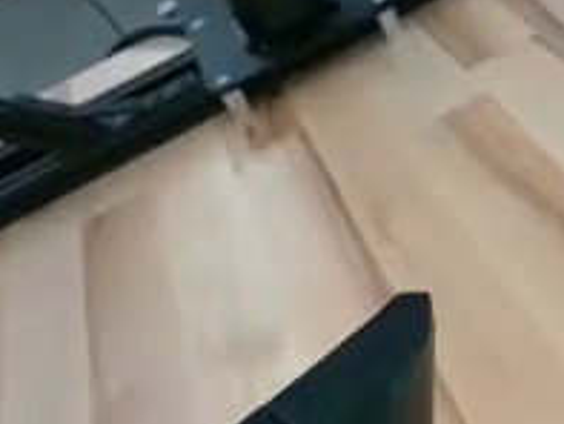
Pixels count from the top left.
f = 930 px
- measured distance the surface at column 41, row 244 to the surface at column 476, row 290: 29.0 cm
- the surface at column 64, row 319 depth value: 49.8 cm
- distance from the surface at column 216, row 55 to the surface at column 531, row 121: 23.6 cm
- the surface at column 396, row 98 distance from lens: 51.6 cm
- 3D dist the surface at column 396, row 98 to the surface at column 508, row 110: 7.9 cm
